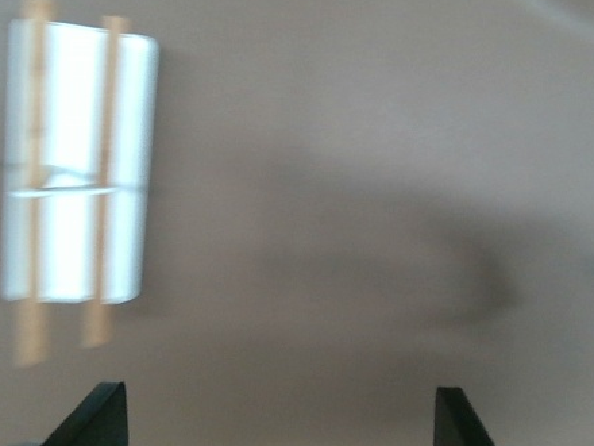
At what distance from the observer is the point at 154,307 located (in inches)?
20.13

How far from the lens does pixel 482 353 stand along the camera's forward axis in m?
0.64

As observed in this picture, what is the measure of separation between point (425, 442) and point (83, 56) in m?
0.57

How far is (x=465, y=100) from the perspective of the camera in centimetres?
55.4

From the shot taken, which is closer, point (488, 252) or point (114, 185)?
point (114, 185)

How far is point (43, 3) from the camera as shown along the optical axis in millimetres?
322

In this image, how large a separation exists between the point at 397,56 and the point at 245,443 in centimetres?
43.9

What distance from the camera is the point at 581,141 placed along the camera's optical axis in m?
0.61

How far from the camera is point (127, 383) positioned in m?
0.52

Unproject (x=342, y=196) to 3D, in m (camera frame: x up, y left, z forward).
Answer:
(0.027, -0.047, 0.540)

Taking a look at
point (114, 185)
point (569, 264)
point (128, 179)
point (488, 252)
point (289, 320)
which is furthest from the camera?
point (569, 264)

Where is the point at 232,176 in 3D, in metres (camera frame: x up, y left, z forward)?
(0.045, 0.061, 0.504)

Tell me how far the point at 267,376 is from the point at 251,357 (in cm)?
3.0

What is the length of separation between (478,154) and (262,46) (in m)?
0.27

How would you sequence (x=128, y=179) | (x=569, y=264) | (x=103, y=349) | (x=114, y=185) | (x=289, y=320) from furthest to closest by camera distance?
(x=569, y=264) → (x=289, y=320) → (x=103, y=349) → (x=128, y=179) → (x=114, y=185)

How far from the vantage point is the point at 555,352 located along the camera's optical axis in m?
0.67

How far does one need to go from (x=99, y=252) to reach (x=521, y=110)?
1.523 ft

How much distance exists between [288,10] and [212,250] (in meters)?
0.24

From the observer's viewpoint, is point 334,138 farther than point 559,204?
No

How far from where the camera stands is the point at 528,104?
22.72 inches

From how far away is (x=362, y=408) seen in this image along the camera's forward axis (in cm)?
60.2

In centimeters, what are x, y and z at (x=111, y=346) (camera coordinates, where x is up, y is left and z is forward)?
(-11.8, 17.8, 50.8)

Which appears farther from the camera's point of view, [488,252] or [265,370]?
[488,252]
